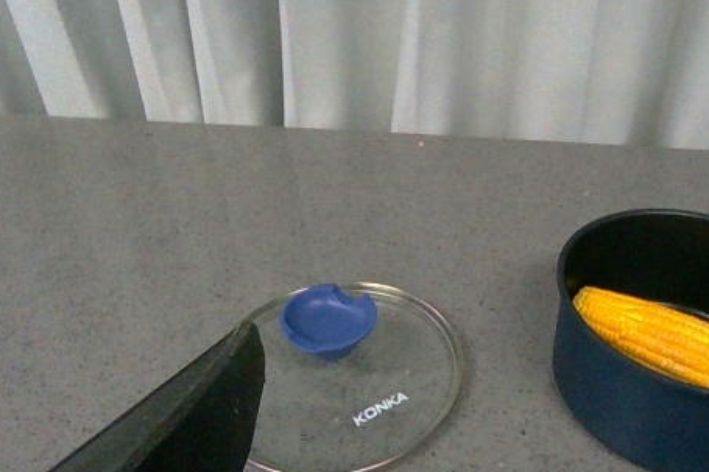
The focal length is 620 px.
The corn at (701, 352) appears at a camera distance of 35.7 cm.
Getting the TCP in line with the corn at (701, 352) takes 13.8 cm to the right and 17.7 cm down.
